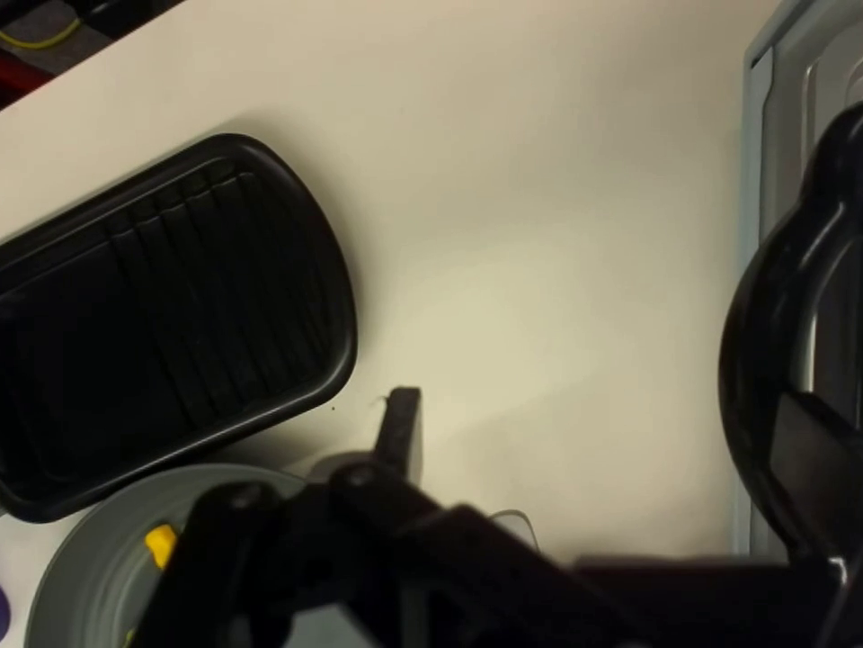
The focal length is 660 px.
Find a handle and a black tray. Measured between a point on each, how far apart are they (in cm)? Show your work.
Handle: at (847, 178), depth ~ 16.4 cm
Black tray: at (139, 334), depth ~ 39.3 cm
Gap across the image ~ 29.3 cm
Depth gap = 39.3 - 16.4 = 22.9 cm
Total distance = sqrt(gap across the image**2 + depth gap**2) = sqrt(29.3**2 + 22.9**2) = 37.2 cm
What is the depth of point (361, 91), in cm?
36.9
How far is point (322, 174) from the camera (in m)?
0.375
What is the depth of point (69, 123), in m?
0.396
